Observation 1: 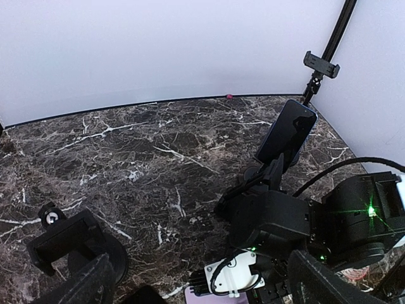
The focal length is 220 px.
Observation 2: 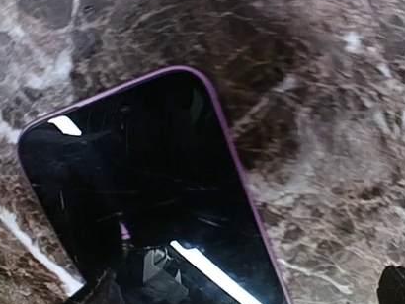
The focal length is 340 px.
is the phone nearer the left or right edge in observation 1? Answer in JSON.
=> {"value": "right"}
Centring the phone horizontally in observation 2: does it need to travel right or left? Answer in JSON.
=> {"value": "right"}
